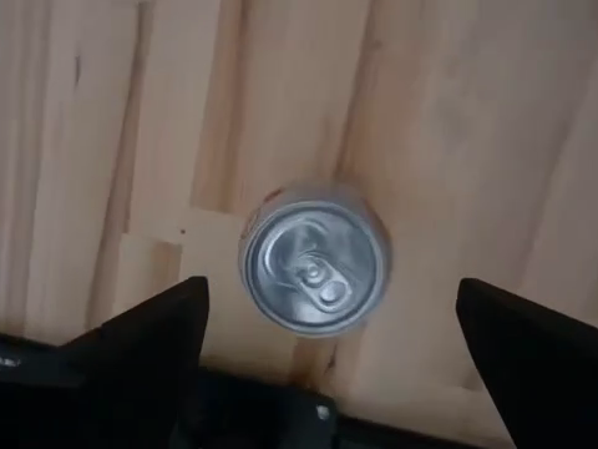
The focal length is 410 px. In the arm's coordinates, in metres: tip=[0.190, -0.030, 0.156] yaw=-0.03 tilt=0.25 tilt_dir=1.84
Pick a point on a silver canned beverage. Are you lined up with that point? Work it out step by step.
Silver canned beverage: pixel (310, 261)
Going straight down, the gripper lands at: (336, 265)
Gap right in the image ≈ -0.010 m
Gap up in the image ≈ 0.002 m
Image right, in the arm's axes = (cos(yaw), sin(yaw)) = (cos(-0.03), sin(-0.03)) = (1.000, -0.030)
Image up, in the arm's axes = (-sin(yaw), cos(yaw)) = (0.030, 1.000)
Move = gap right × image right + gap up × image up = -0.010 × (1.000, -0.030) + 0.002 × (0.030, 1.000) = (-0.010, 0.002) m
New position = tip + move = (0.190, -0.030) + (-0.010, 0.002) = (0.180, -0.028) m
Distance to move = √((-0.010)² + 0.002²) = 0.010 m
Lined up (within 0.02 m)? 0.010 < 0.02, so yes
